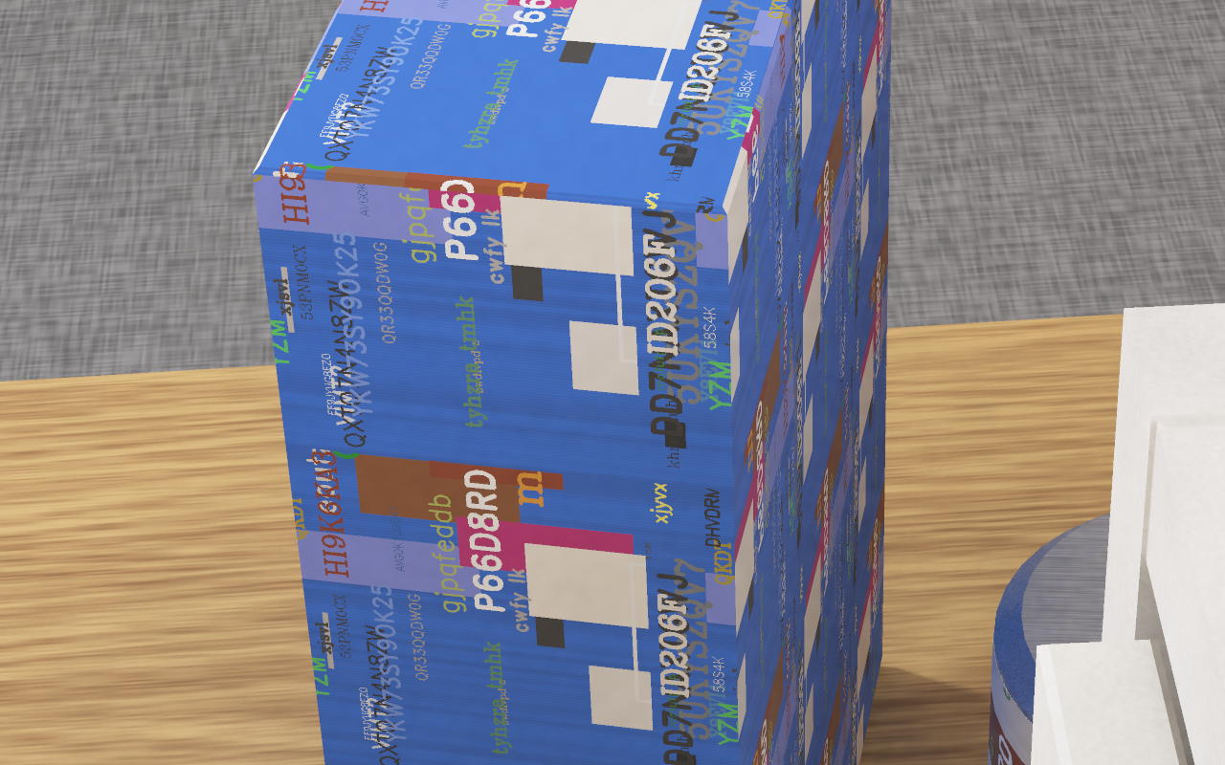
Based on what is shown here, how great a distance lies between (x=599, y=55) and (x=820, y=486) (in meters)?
0.118

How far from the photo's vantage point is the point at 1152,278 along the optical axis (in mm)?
2043

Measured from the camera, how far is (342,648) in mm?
496

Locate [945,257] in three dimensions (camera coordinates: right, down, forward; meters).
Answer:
(0.202, -0.076, 2.068)

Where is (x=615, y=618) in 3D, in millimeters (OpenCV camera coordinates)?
(0, 33, 481)

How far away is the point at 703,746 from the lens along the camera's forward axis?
0.493 m

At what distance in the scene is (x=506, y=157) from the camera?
1.462 feet

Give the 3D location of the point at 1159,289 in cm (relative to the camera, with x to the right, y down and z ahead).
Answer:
(32.7, -5.6, 203.4)

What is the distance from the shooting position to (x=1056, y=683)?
331mm

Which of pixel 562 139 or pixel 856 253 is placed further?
pixel 856 253

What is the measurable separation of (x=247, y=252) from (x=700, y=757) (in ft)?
5.344

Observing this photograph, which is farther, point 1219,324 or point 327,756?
point 327,756

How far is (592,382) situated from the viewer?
1.496 ft

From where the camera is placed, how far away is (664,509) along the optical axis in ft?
1.532

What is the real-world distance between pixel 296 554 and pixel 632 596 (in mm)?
254

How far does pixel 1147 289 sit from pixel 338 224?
1.626 metres

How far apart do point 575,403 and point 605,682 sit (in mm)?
51

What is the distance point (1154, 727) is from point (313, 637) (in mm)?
195

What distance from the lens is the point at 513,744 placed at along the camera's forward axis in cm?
50.1

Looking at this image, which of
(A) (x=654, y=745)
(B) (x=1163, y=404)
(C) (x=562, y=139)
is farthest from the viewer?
(A) (x=654, y=745)

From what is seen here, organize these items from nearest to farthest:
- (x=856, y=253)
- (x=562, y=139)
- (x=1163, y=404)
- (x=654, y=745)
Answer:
(x=1163, y=404), (x=562, y=139), (x=654, y=745), (x=856, y=253)

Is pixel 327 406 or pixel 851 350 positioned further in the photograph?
pixel 851 350

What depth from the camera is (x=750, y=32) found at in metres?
0.468
